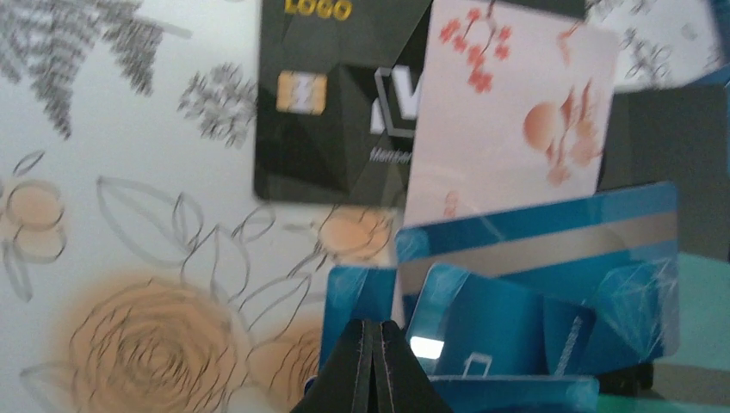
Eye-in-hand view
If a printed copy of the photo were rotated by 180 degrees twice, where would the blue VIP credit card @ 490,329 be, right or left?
Right

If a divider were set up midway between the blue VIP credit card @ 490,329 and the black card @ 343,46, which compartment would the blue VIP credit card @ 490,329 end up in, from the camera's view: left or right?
Right

